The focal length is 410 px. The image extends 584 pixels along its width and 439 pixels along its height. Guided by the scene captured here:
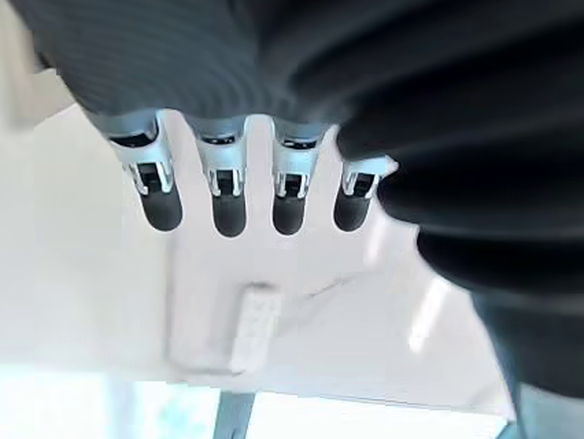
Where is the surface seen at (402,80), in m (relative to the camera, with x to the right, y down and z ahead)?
(0.018, -0.022, 0.066)

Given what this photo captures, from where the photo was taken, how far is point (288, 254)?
0.664 meters

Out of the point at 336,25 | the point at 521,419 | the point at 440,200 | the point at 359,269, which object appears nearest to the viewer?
the point at 336,25

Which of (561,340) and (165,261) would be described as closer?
(561,340)

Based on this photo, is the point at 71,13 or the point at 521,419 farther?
the point at 521,419

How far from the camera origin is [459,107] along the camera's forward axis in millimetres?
63

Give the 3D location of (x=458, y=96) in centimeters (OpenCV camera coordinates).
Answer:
(2.5, -1.8, 6.2)

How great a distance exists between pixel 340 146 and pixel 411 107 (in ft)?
0.074

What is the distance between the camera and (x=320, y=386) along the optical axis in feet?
2.490

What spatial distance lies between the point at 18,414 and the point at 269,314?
413 millimetres

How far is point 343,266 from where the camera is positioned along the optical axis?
2.190ft

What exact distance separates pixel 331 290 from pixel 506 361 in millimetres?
571

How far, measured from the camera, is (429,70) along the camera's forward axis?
0.203 ft

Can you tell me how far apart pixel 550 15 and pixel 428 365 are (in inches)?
30.47

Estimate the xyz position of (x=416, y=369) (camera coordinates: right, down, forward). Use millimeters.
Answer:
(229, 275, 739)

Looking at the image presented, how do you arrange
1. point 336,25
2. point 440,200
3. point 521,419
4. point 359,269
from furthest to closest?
point 359,269 → point 521,419 → point 440,200 → point 336,25

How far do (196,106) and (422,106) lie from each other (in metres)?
0.049

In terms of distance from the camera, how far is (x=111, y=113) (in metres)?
0.097

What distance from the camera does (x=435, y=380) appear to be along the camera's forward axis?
2.444ft

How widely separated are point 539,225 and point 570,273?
0.049 ft

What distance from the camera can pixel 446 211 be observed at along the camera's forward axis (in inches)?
3.22

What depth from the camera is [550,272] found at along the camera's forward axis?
0.287 feet

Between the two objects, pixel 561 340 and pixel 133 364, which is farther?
pixel 133 364
